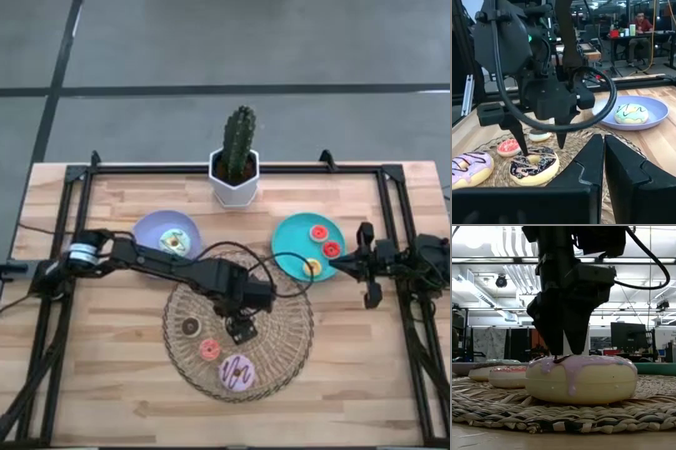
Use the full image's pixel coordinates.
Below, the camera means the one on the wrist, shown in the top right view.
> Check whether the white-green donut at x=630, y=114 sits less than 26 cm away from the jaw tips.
no
